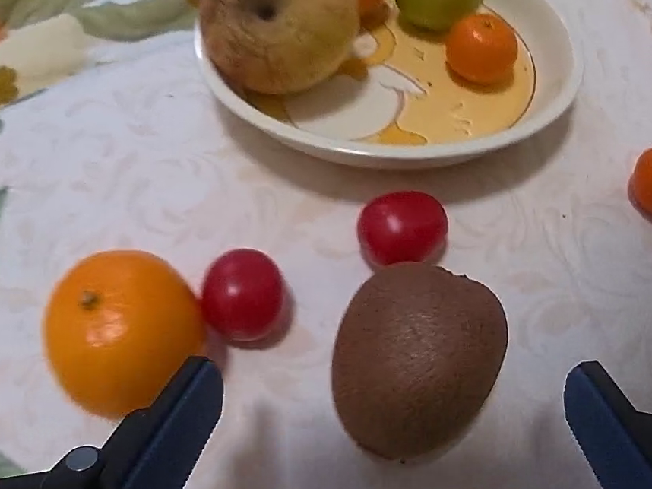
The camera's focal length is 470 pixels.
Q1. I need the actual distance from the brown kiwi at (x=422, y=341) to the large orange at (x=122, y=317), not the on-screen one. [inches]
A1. 3.5 inches

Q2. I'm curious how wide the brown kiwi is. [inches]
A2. 2.0 inches

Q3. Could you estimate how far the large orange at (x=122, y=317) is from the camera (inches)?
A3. 4.6 inches

